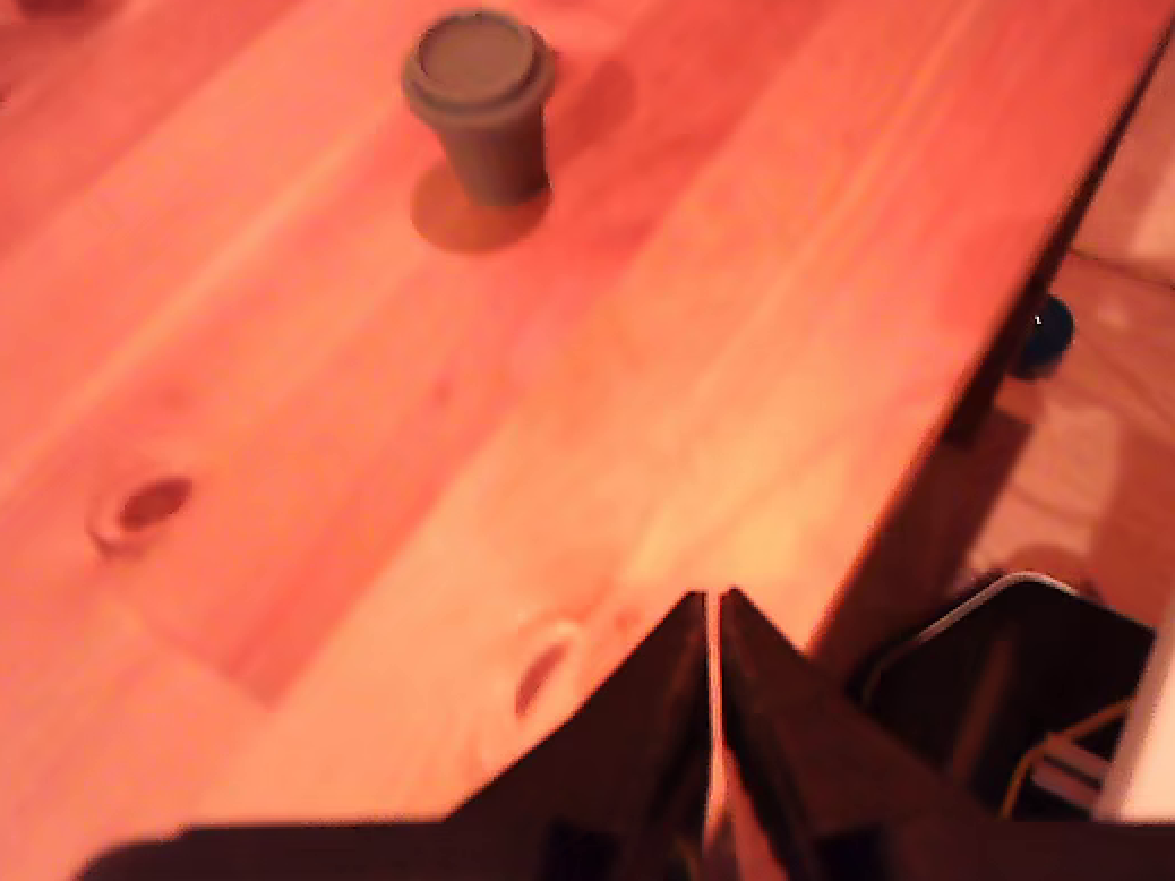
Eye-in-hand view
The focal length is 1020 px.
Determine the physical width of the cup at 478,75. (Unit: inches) ~1.2 inches
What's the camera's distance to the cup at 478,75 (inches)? ~9.4 inches
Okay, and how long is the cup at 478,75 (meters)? ~0.046 meters
